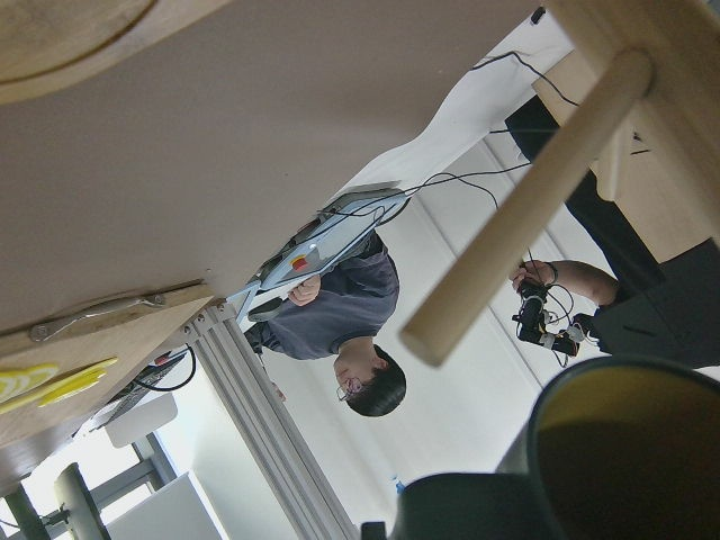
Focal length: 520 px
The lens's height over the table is 147 millimeters.
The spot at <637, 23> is 115 millimeters above the table.
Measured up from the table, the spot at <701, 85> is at 136 millimeters.
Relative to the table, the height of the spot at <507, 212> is 138 millimeters.
